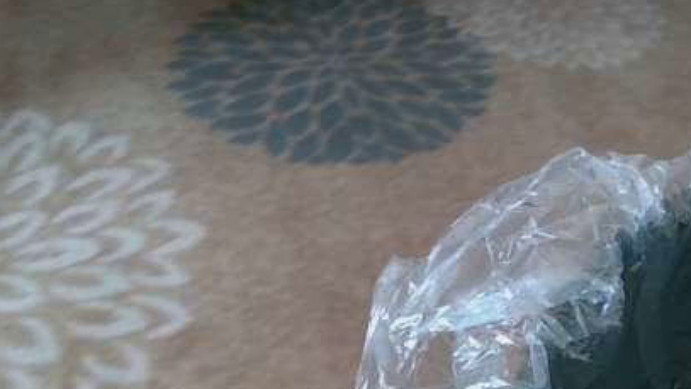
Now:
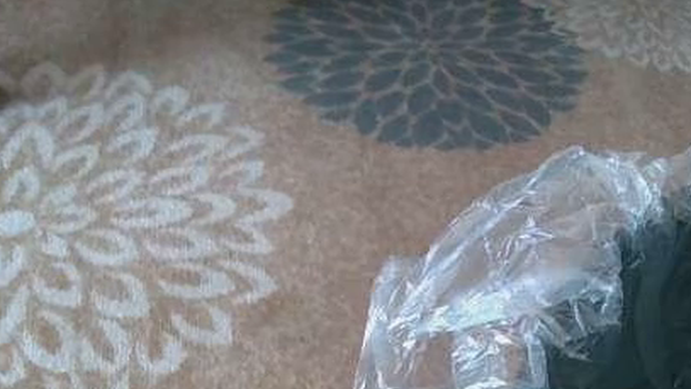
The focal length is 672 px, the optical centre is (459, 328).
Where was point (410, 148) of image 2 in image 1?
[322, 165]
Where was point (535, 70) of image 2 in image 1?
[444, 78]
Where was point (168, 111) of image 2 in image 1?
[69, 147]
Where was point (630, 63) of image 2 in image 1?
[538, 64]
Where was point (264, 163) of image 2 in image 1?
[172, 193]
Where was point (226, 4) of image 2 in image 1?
[125, 33]
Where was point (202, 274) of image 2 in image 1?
[113, 312]
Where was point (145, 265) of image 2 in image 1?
[51, 308]
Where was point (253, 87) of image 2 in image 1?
[157, 116]
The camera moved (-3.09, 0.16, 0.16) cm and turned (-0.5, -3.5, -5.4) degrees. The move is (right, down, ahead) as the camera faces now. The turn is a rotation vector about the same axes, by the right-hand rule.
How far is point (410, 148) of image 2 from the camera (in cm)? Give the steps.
In image 1: (322, 165)
Lens distortion: small
With the camera's turn undone = (322, 165) rotated by (0.5, 3.5, 5.4) degrees = (380, 150)
Parallax in x = 380 - 410 = -30 px
Pixels from centre = 380 - 459 = -79 px
Depth = (focal length × move right - pixels from centre × move ahead) / parallax = (672 × (-3.09) - (-79) × 0.16) / (-30) = (-2076.48 - (-12.64)) / (-30) = -2063.84 / (-30) = 68.8 cm
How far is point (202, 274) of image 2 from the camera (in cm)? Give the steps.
In image 1: (113, 312)
Lens distortion: small
With the camera's turn undone = (113, 312) rotated by (0.5, 3.5, 5.4) degrees = (166, 277)
Parallax in x = 166 - 202 = -36 px
Pixels from centre = 166 - 459 = -293 px
Depth = (focal length × move right - pixels from centre × move ahead) / parallax = (672 × (-3.09) - (-293) × 0.16) / (-36) = (-2076.48 - (-46.88)) / (-36) = -2029.6 / (-36) = 56.4 cm
